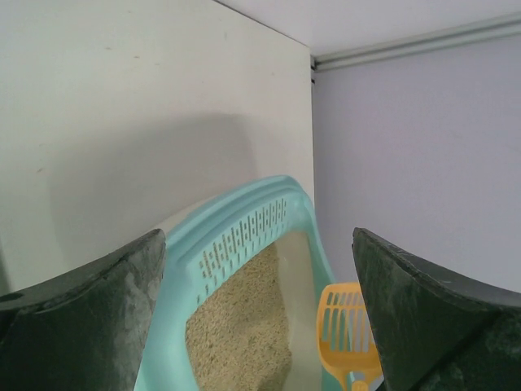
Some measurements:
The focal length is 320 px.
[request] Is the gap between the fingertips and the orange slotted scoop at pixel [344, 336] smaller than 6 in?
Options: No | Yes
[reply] No
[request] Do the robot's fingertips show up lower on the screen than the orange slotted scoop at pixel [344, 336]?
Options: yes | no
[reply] no
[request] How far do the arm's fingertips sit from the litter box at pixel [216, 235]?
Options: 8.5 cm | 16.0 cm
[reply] 16.0 cm
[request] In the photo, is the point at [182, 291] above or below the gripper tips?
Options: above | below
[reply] below
